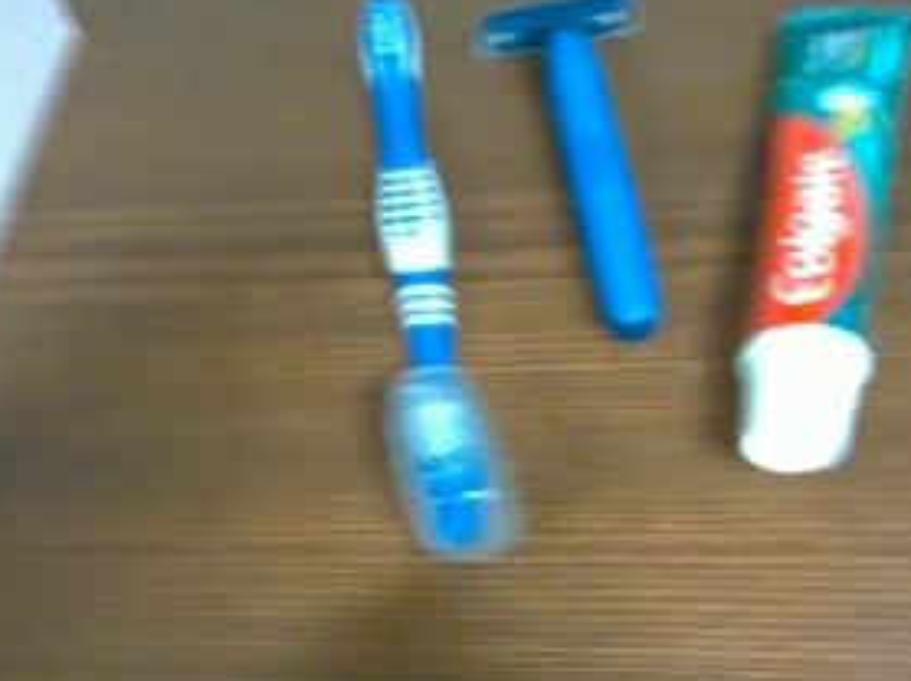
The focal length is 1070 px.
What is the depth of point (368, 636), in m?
0.212
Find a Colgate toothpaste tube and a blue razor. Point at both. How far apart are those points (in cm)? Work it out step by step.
Colgate toothpaste tube: pixel (847, 54), depth ≈ 26.4 cm
Blue razor: pixel (555, 27), depth ≈ 29.6 cm
Difference across the image ≈ 6.9 cm
Depth difference = 29.6 - 26.4 = 3.2 cm
Total distance = √(difference across the image² + depth difference²) = √(6.9² + 3.2²) = 7.6 cm
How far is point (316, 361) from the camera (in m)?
0.254
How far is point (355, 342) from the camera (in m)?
0.255
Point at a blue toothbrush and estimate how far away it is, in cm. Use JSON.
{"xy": [453, 486], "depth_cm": 20.7}
